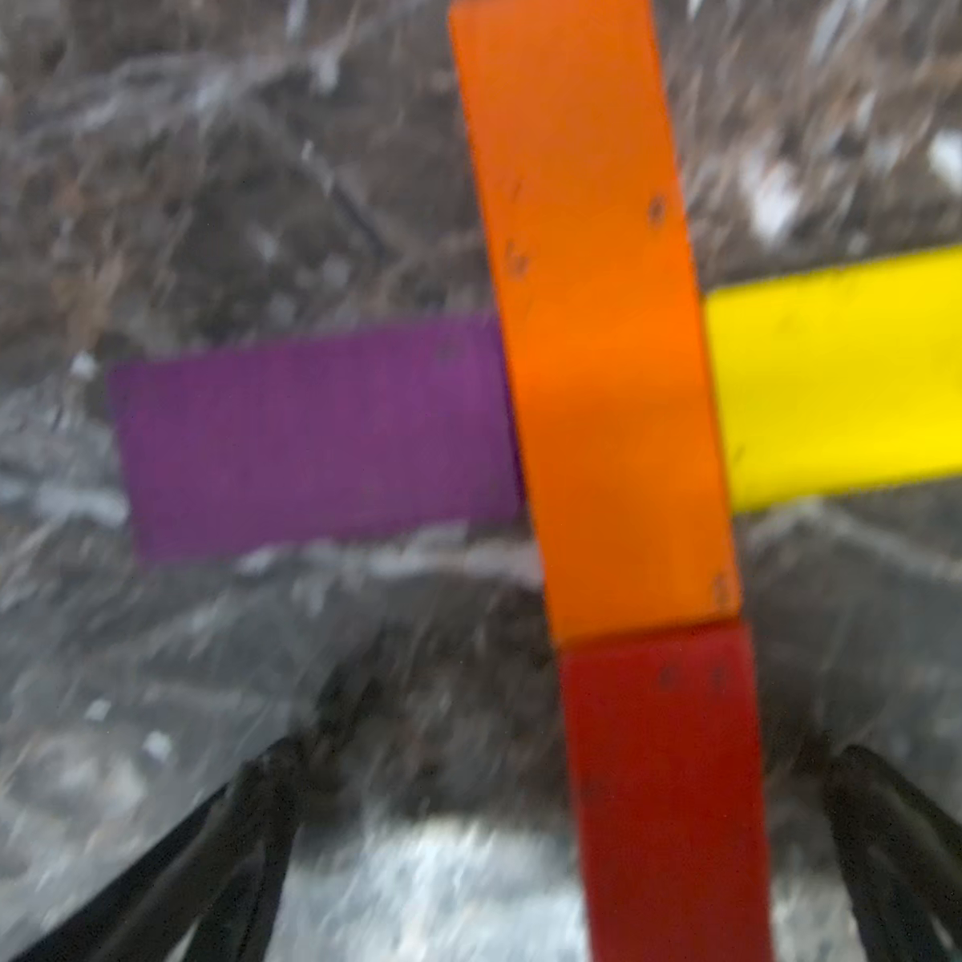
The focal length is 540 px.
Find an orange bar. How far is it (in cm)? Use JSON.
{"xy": [595, 334], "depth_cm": 7.8}
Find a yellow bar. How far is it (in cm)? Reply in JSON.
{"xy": [920, 359], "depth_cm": 7.8}
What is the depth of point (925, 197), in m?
0.090
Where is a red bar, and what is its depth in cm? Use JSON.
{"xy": [663, 790], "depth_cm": 8.2}
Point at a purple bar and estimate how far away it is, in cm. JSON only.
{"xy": [313, 432], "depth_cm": 8.0}
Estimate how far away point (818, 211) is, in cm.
9.1
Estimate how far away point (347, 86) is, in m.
0.090
